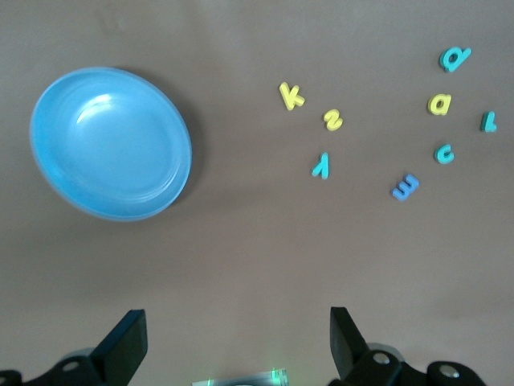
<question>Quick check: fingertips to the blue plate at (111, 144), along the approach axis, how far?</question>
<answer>That'd be 10.0 inches.</answer>
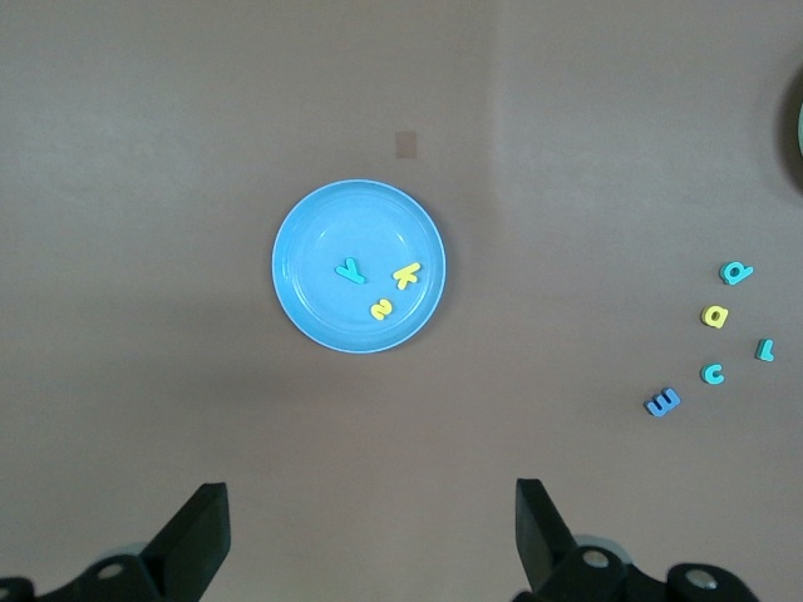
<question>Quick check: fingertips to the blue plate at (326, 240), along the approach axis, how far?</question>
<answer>That'd be 16.2 inches.</answer>
